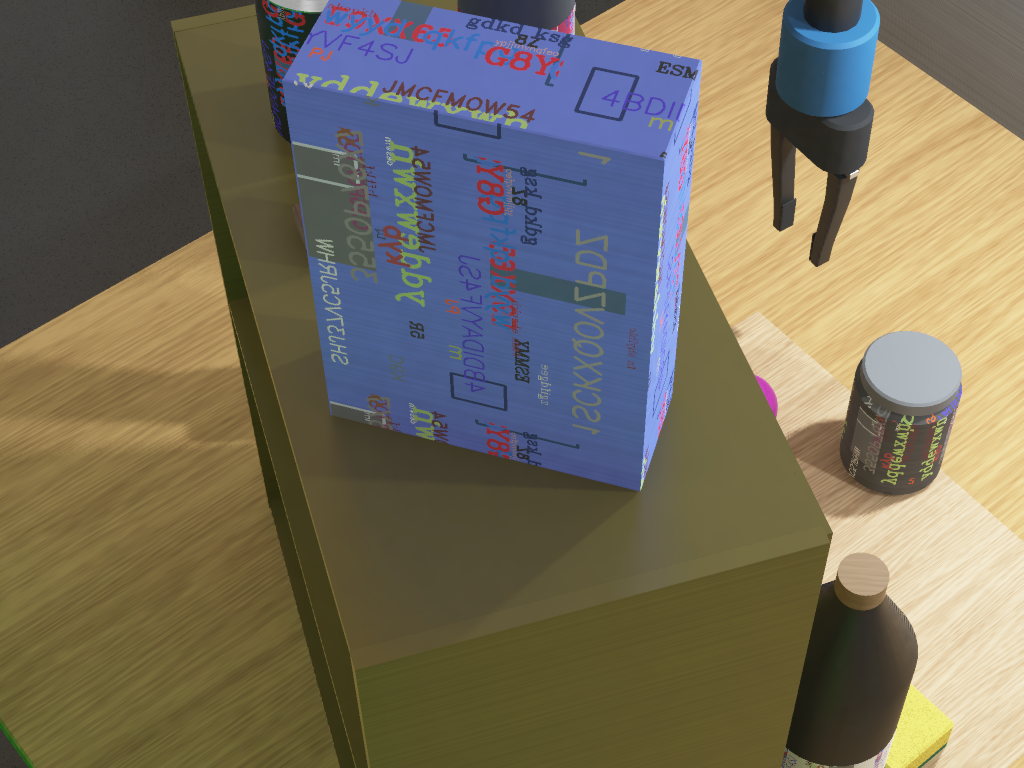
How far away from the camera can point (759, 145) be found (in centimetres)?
173.4

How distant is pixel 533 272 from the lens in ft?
2.553

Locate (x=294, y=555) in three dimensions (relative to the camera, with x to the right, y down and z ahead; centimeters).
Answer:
(-17.1, 13.5, 143.6)

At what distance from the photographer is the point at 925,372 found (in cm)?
140.5

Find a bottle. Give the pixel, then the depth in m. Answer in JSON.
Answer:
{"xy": [852, 672], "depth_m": 1.088}

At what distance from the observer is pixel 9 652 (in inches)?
54.99

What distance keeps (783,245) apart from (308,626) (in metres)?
0.568

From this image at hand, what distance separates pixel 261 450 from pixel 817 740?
0.505 meters

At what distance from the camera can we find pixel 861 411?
1.422 meters

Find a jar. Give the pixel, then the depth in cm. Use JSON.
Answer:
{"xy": [901, 412], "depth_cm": 139.4}

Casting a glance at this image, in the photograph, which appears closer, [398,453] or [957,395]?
[398,453]

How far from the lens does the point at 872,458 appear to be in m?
1.445

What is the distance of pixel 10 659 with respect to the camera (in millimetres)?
1393

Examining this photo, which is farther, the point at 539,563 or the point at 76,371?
the point at 76,371

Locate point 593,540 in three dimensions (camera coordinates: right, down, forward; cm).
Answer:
(3.8, 7.4, 85.9)

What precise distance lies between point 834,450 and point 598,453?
0.683m

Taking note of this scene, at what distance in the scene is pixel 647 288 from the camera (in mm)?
763

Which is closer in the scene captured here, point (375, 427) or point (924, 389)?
point (375, 427)

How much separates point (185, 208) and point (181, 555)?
4.018 feet
